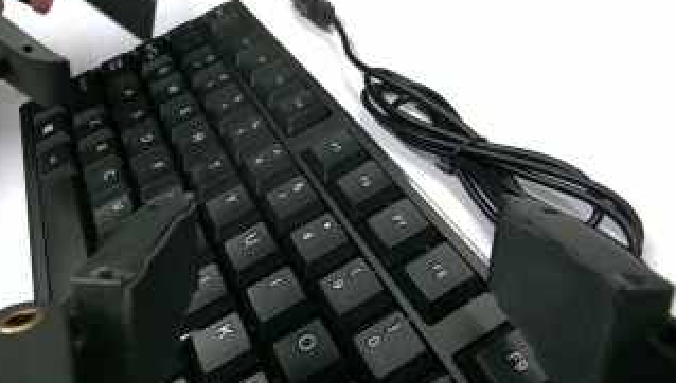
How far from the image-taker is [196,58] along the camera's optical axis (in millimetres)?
211

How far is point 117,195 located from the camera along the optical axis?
16.5cm

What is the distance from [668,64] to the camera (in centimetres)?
19.4

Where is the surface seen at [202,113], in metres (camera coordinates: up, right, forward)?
(0.033, -0.056, 0.187)

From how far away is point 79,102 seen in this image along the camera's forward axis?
8.20 inches

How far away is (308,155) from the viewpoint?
162mm

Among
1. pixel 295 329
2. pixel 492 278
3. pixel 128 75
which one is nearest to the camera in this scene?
pixel 492 278

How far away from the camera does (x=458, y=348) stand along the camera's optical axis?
0.379 ft

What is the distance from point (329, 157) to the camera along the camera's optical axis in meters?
0.16

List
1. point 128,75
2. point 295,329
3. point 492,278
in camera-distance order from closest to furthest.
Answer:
point 492,278, point 295,329, point 128,75

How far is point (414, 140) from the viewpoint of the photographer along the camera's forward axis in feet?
0.58

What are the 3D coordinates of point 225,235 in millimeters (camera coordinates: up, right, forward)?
(-14, -36, 146)

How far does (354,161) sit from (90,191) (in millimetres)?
102

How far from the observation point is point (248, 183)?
16.2 centimetres

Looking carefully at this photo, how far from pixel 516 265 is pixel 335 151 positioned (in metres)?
0.08

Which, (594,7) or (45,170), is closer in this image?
(45,170)

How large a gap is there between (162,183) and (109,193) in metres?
0.02

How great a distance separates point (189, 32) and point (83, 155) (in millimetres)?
85

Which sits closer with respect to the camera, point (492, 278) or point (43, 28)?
point (492, 278)

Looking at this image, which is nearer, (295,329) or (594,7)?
(295,329)

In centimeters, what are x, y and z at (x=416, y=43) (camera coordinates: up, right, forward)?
(7.3, 3.8, 22.9)

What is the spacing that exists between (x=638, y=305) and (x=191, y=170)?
13.9cm

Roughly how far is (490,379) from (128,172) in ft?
0.48
